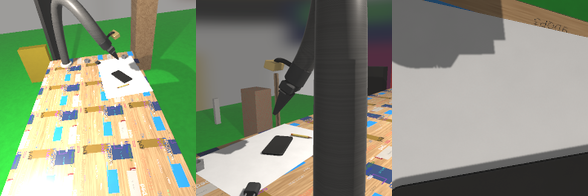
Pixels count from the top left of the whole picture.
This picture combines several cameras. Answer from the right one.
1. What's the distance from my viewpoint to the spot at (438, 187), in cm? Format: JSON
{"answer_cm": 25}
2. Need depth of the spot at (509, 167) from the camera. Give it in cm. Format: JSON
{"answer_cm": 26}
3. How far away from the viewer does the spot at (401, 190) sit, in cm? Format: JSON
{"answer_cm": 25}
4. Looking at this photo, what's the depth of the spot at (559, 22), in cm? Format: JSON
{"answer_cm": 31}
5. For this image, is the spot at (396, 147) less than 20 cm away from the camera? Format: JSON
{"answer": false}
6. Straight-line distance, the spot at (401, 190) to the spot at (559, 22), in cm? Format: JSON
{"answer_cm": 17}
